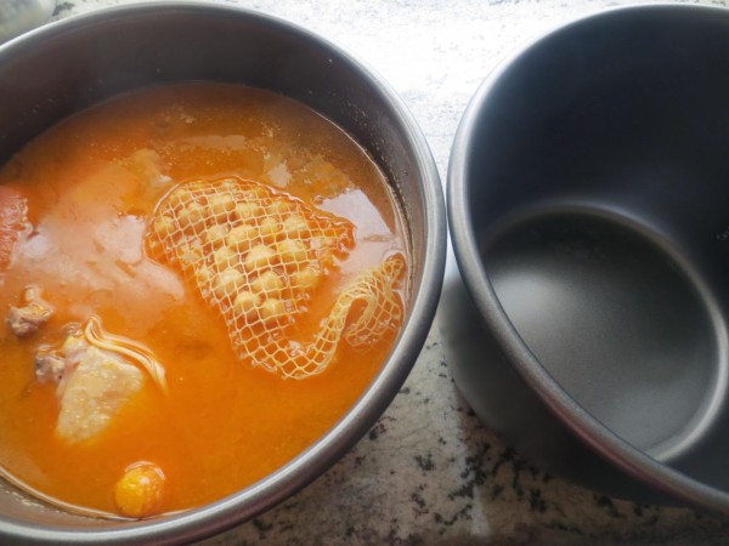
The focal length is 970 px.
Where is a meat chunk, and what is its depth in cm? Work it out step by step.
Position in the image: (95, 393)
Opposite edges: (61, 437), (122, 359)
Span in pixels = √((122 − 61)² + (437 − 359)²) = 99 px
Real span ≈ 4.5 cm
Distance = focal length × real span / span in pixels = 970 × 4.5 / 99 = 44.1 cm
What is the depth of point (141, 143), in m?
0.514
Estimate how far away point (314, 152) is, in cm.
51.0
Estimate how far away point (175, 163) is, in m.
0.507
